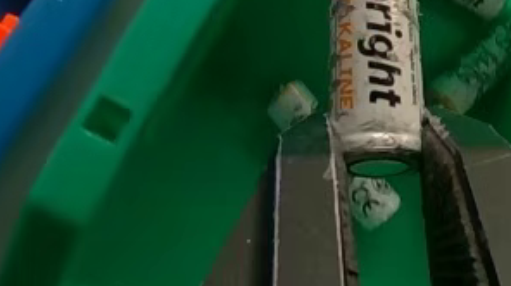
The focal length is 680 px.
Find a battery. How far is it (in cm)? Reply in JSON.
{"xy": [375, 12], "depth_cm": 10.9}
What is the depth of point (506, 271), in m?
0.063
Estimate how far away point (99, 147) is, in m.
0.113
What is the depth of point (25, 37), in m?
0.127
